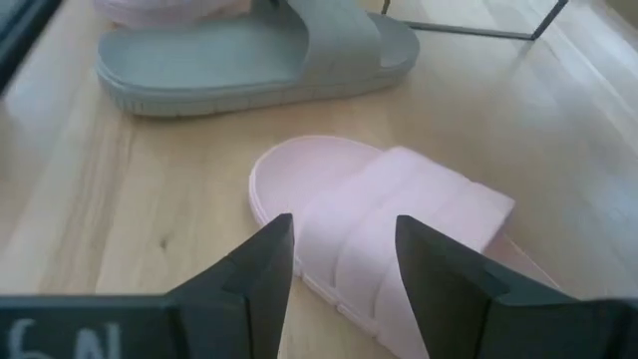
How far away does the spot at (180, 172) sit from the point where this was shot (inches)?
~8.4 in
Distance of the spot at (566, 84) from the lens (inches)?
~14.0 in
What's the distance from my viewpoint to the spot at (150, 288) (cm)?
~16.9 cm
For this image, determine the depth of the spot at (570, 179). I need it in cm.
~26.7 cm
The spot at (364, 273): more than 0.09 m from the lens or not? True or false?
True
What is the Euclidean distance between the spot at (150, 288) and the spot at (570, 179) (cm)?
~31.9 cm
